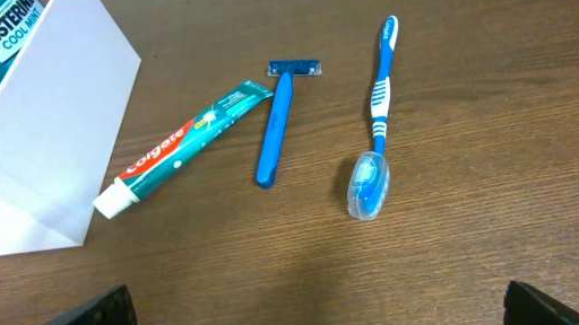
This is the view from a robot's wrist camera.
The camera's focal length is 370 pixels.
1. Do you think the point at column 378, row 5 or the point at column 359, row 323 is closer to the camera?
It looks like the point at column 359, row 323 is nearer.
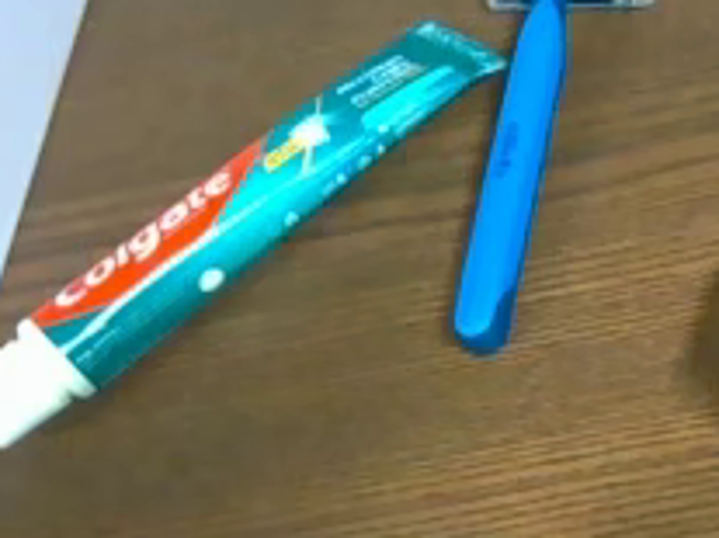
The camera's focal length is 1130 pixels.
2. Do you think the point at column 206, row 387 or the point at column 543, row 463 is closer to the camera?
It looks like the point at column 543, row 463 is nearer.
